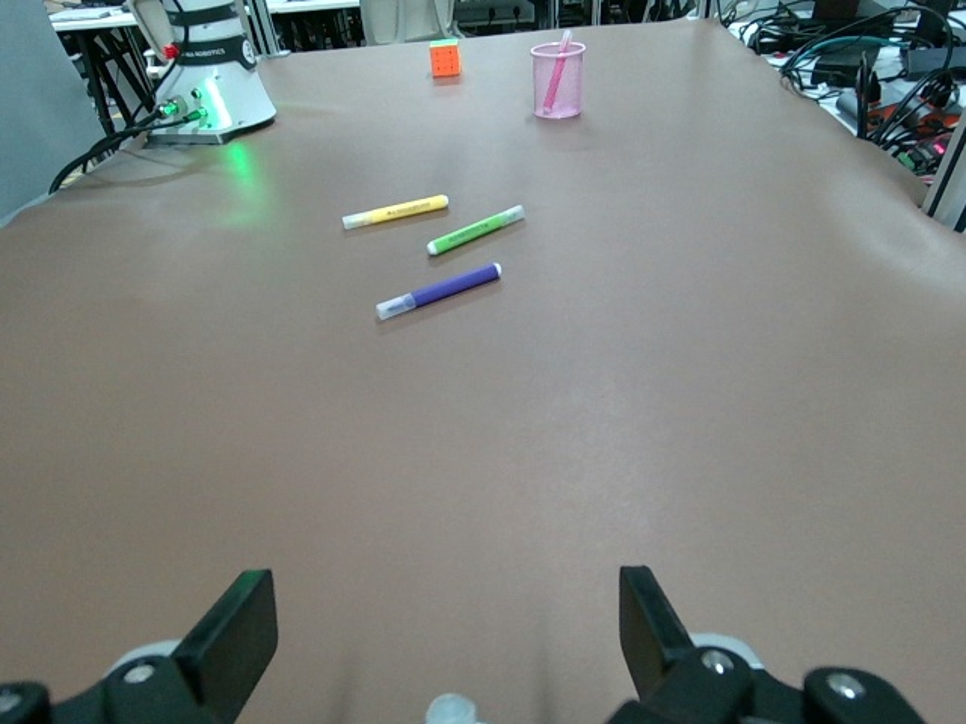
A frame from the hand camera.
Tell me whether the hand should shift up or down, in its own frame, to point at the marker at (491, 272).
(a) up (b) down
a
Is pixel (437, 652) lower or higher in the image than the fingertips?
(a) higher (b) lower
b
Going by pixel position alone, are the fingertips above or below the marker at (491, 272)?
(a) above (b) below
b
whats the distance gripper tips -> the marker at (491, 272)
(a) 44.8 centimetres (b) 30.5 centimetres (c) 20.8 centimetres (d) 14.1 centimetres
a
